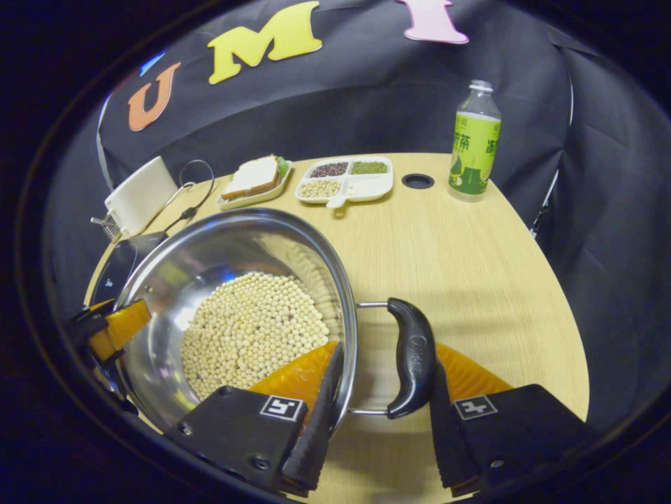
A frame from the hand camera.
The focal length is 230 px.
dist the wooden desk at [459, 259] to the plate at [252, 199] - 0.35 m
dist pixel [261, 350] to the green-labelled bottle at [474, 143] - 0.36 m
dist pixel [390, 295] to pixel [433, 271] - 0.06 m
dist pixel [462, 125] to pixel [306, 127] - 0.45 m
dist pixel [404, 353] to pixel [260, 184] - 0.38 m
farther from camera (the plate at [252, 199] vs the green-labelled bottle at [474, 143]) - the plate
